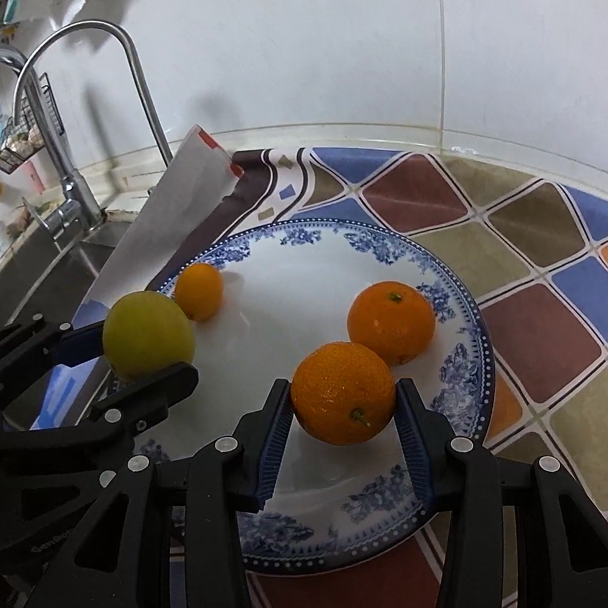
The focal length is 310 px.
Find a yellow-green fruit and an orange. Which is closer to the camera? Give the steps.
Yellow-green fruit: at (146, 335), depth ≈ 12.1 cm
Orange: at (342, 387), depth ≈ 10.1 cm
Compare the depths: 10.1 < 12.1
Closer to the camera: orange
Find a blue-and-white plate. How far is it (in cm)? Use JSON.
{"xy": [340, 505], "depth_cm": 10.3}
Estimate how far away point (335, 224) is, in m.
0.215
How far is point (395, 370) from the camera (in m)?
0.146
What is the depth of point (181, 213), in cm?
23.7
